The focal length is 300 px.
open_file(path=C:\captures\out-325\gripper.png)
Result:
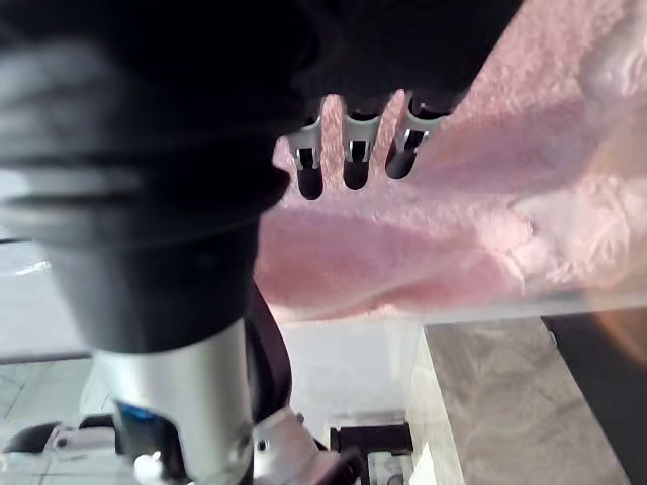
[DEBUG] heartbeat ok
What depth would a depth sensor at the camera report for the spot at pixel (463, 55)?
6.4 centimetres
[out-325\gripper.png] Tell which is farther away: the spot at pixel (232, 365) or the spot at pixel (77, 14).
the spot at pixel (232, 365)
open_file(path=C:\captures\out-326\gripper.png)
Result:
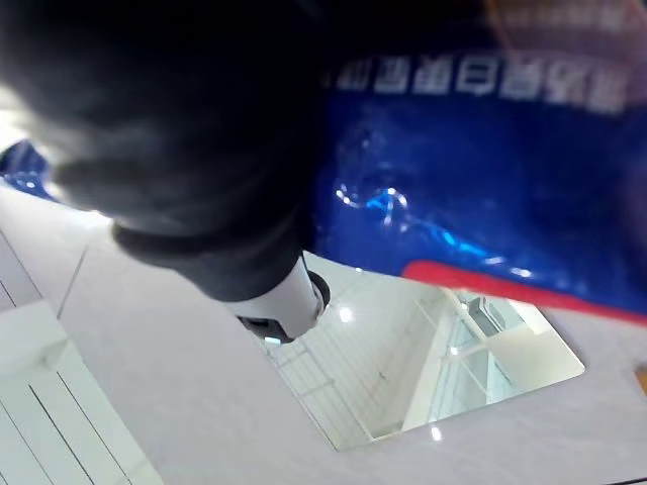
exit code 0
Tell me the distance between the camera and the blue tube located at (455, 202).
6.3 centimetres
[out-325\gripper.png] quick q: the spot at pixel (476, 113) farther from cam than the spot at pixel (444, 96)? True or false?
true
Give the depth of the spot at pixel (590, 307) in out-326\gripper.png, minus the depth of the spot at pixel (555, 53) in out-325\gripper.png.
-10.0 centimetres
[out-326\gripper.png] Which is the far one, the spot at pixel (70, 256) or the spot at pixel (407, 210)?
the spot at pixel (70, 256)
